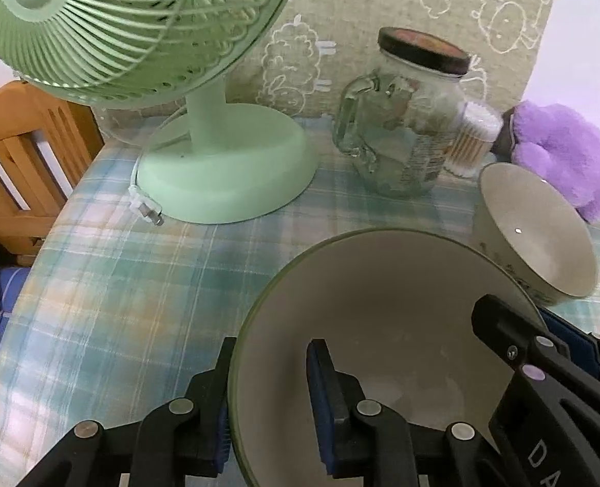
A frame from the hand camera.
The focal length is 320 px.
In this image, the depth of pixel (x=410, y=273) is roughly 5 inches.
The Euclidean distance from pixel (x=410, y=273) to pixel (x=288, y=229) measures 5 inches.
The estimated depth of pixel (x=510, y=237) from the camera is 9 inches.
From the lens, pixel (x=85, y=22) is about 3 inches away.
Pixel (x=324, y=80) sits 13 inches from the camera.
